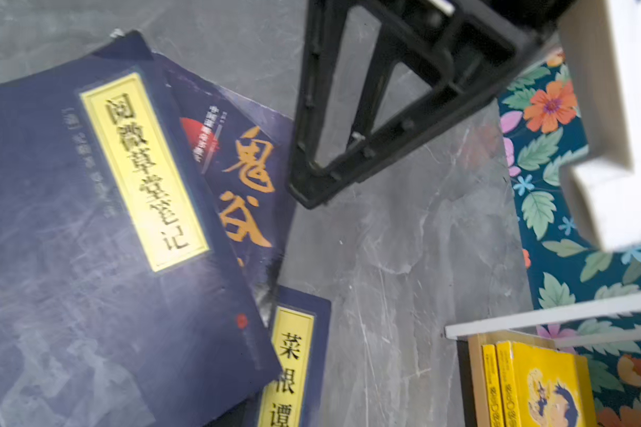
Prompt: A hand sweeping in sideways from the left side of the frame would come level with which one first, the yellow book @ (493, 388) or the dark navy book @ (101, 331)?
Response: the dark navy book

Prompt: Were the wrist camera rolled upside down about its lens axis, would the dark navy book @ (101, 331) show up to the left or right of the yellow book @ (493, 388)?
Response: right

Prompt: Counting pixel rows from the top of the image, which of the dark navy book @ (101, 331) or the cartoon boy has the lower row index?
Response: the dark navy book

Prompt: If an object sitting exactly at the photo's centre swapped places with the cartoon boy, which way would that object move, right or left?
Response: right

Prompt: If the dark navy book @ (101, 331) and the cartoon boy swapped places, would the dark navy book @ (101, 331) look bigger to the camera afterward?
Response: no

